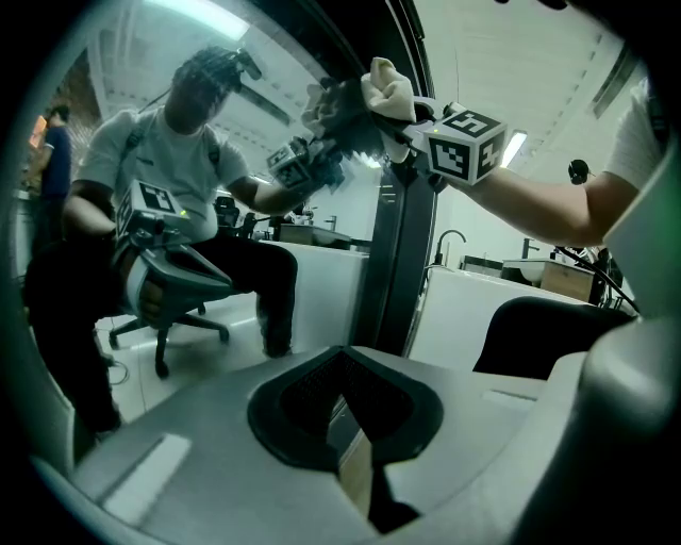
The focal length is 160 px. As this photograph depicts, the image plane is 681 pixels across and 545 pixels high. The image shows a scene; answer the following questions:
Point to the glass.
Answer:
(213, 213)

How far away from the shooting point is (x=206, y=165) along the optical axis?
0.338 metres

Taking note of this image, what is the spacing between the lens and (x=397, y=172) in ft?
1.590

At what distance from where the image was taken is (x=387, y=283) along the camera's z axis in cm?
62.7

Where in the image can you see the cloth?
(388,89)

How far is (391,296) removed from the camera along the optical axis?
631 mm

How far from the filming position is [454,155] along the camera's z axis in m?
0.142

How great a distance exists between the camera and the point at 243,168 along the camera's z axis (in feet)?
1.391

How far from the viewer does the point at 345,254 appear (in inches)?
26.89

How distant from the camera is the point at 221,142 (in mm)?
343

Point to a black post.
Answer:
[403, 235]
